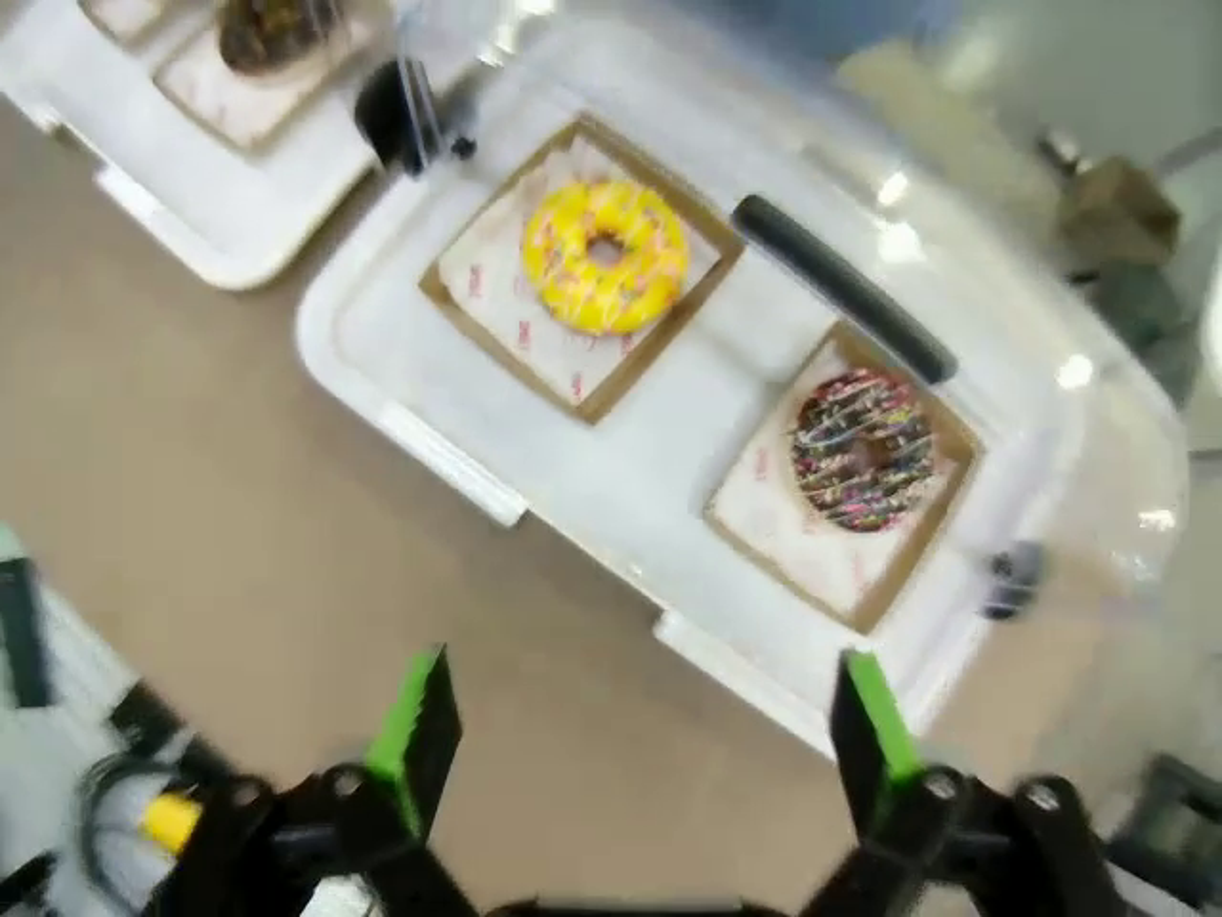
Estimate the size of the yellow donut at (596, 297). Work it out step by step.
Physical span ≈ 9.3 cm
Edges: (524, 257), (688, 257)
Apparent span = 688 − 524 = 164 px
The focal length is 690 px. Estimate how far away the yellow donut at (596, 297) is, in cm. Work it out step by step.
Depth = focal length × physical span ÷ apparent span = 690 × 9.3 ÷ 164 = 39.1 cm
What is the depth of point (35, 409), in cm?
37.4
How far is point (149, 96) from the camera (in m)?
0.382
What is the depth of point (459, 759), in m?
0.393
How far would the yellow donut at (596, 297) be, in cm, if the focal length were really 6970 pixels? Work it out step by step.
Depth = focal length × physical span ÷ apparent span = 6970 × 9.3 ÷ 164 = 395.3 cm
